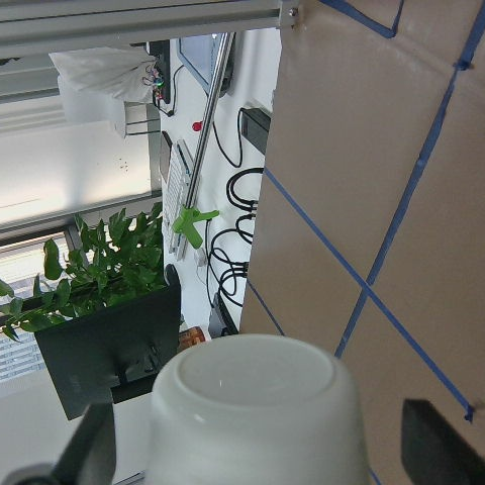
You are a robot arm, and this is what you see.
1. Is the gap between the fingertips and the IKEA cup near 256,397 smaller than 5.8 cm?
Yes.
